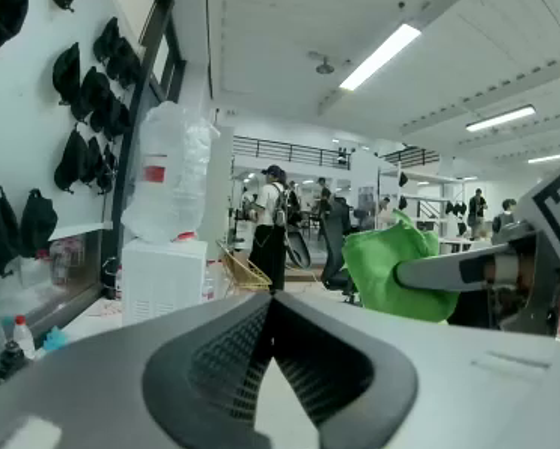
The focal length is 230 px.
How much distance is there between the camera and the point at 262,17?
1679 millimetres

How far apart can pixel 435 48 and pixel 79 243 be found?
3.59m

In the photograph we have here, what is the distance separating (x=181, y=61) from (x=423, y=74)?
3.08 metres

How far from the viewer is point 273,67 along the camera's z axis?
259.4cm

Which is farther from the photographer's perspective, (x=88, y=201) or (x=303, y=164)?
(x=303, y=164)

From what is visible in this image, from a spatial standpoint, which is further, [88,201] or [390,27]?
[390,27]

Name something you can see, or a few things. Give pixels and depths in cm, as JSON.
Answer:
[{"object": "cloth", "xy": [372, 264], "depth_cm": 20.9}, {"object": "dispenser", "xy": [164, 276], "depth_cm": 70.8}]

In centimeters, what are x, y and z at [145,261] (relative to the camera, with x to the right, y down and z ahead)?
(-43.6, 13.4, 68.5)

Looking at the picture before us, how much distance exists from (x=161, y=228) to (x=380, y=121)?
14.715 feet

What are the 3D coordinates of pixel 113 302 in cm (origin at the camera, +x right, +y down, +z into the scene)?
(-91.4, 47.0, 110.0)

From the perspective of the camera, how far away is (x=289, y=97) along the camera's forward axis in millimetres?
3438

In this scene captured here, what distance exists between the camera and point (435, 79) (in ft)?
7.59

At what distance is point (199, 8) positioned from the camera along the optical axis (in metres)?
1.30

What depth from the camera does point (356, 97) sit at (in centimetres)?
318.9

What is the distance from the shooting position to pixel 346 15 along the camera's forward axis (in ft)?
5.10

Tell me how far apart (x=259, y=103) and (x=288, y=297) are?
4.16 m

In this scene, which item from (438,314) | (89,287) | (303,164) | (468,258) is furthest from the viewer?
(303,164)

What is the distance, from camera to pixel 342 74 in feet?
8.54
